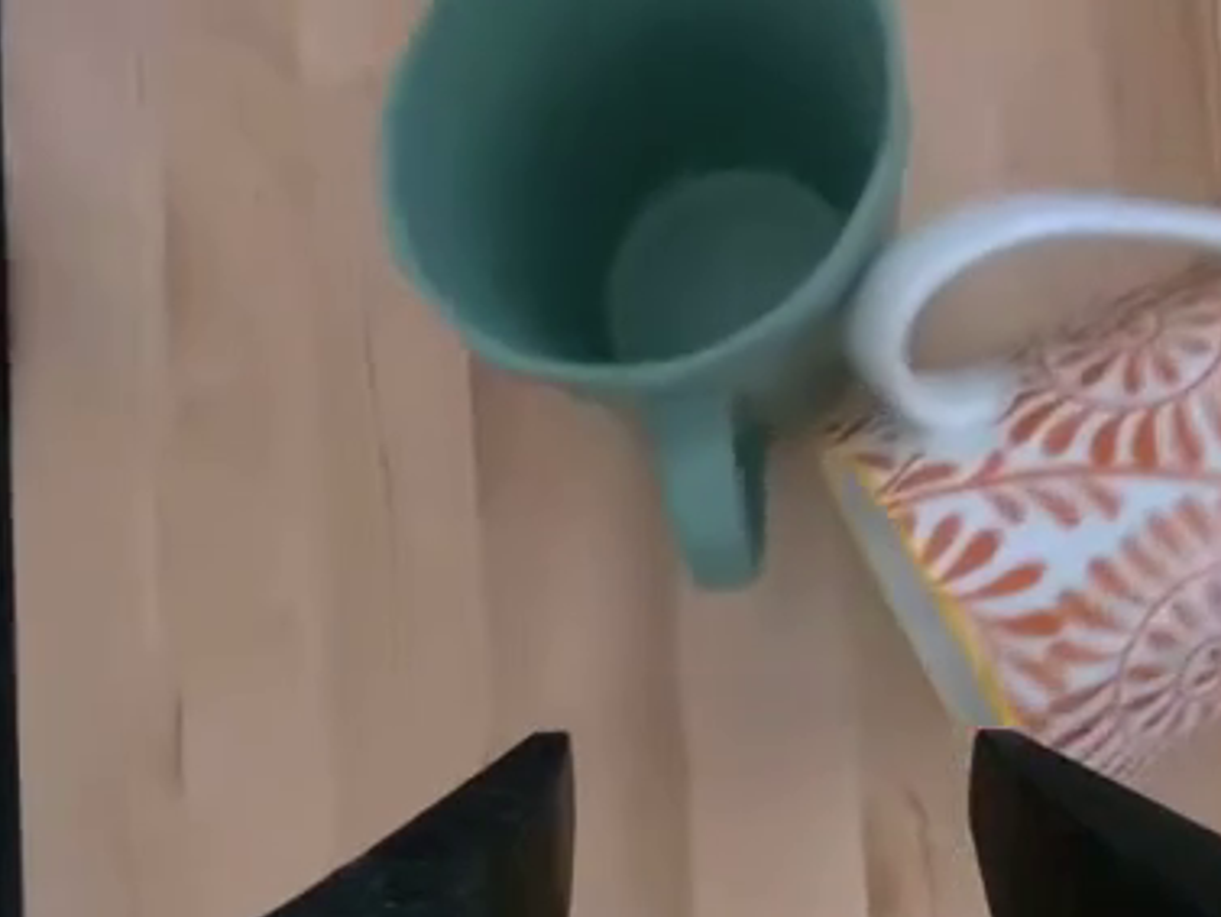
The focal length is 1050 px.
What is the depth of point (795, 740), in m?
0.248
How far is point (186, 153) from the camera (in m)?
0.297
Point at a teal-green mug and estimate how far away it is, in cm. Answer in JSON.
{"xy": [646, 196], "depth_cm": 25.0}
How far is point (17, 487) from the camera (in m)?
0.299
